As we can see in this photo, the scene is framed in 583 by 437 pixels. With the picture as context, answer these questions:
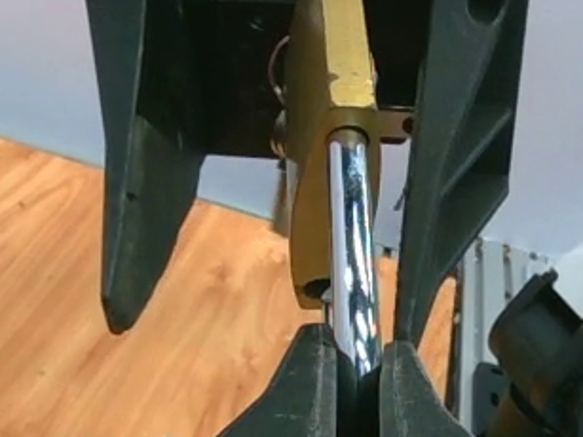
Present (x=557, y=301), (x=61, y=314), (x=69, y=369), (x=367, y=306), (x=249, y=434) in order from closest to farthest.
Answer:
1. (x=249, y=434)
2. (x=367, y=306)
3. (x=557, y=301)
4. (x=69, y=369)
5. (x=61, y=314)

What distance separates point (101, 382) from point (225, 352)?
0.095 m

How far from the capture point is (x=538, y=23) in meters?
0.729

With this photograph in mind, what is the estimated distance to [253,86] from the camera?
0.228 meters

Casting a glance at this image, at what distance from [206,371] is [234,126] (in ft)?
1.283

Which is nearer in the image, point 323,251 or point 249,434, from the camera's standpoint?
point 249,434

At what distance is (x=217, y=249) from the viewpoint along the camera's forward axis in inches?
28.82

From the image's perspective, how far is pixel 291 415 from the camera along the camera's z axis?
100mm

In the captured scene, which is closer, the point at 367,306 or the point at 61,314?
the point at 367,306

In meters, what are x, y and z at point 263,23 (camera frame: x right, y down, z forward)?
(-0.007, -0.051, 0.217)

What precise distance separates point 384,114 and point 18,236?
52.0 cm

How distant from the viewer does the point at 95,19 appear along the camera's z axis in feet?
0.633

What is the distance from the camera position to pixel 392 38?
0.709ft

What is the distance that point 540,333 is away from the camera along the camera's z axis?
19.74 inches

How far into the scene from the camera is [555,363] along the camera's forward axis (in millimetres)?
486

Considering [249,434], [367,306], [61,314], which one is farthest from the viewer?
[61,314]

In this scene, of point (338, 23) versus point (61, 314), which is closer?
point (338, 23)

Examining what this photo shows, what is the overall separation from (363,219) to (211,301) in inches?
21.14

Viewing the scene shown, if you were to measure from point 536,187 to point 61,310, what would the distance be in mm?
466

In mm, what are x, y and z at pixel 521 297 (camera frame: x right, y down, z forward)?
(150, 51, 522)

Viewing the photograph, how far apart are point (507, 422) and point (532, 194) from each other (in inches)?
13.09

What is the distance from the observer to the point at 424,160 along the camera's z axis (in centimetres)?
17.4

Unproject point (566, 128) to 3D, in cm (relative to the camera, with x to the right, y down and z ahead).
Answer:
(26.5, -8.7, 77.2)
